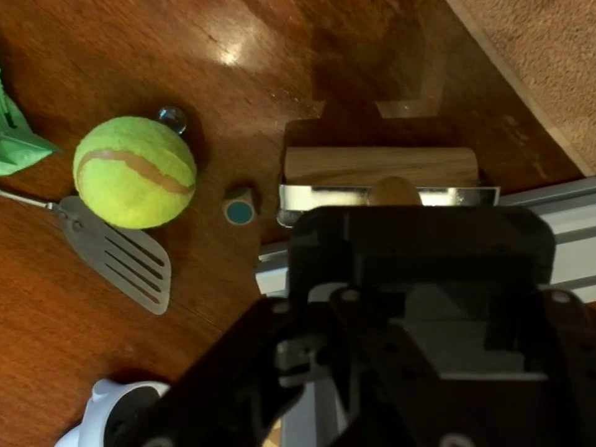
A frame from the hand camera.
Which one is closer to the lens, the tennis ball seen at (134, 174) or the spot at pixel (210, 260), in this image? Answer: Looks like the tennis ball seen at (134, 174).
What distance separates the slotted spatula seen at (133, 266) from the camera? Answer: About 31.0 cm from the camera.
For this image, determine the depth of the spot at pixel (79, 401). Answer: About 39.6 cm.
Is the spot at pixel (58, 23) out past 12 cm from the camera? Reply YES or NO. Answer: YES
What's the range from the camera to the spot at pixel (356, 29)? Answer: Depth: 26.4 cm.
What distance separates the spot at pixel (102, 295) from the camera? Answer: Maybe 34.8 cm.
